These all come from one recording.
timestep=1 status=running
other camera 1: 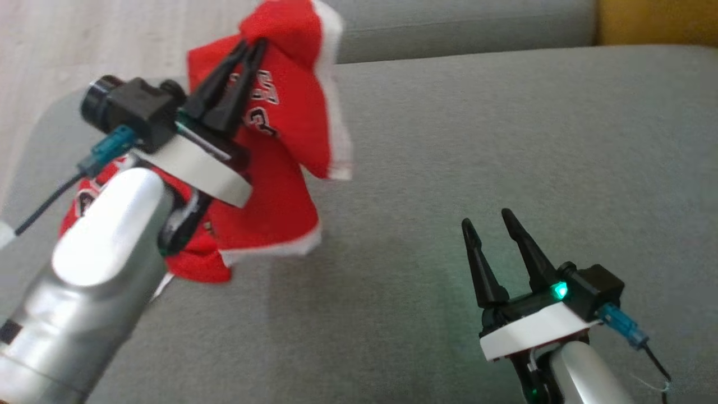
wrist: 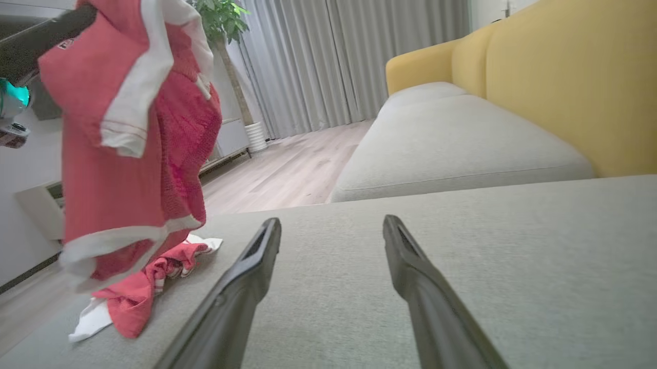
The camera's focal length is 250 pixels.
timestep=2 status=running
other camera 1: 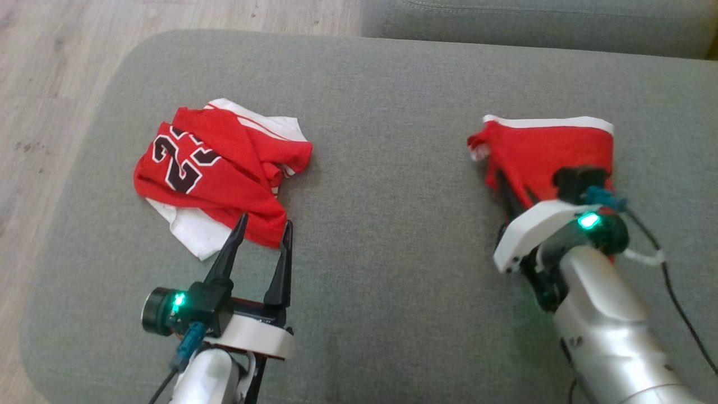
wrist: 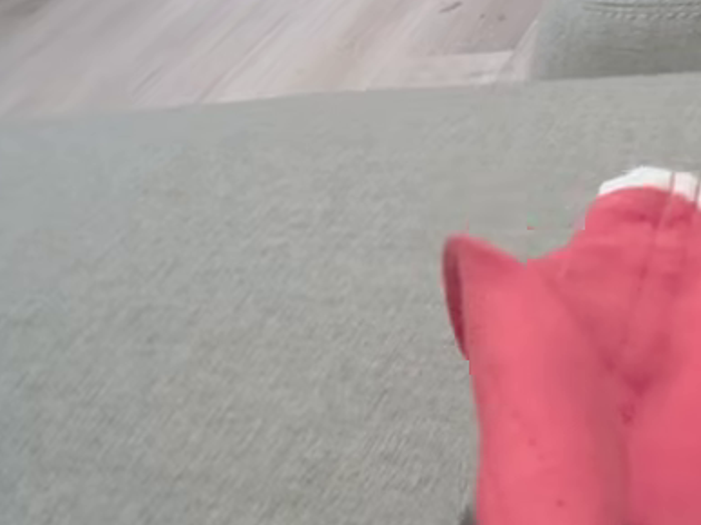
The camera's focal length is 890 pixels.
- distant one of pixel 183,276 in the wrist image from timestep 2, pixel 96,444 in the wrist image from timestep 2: pixel 183,276 in the wrist image from timestep 2
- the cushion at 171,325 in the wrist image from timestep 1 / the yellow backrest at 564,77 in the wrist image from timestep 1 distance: 3.0 ft
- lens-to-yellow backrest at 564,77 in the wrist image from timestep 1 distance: 1.9 ft
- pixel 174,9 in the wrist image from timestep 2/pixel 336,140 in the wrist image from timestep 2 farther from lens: pixel 174,9 in the wrist image from timestep 2
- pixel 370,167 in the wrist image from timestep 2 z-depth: 1.0 ft
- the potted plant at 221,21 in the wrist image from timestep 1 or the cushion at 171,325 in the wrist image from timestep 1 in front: the cushion
